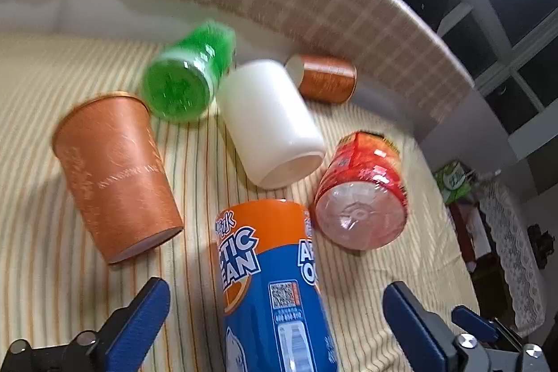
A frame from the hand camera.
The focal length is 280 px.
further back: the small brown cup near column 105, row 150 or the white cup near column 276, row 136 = the white cup
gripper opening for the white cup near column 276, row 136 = 0.069 m
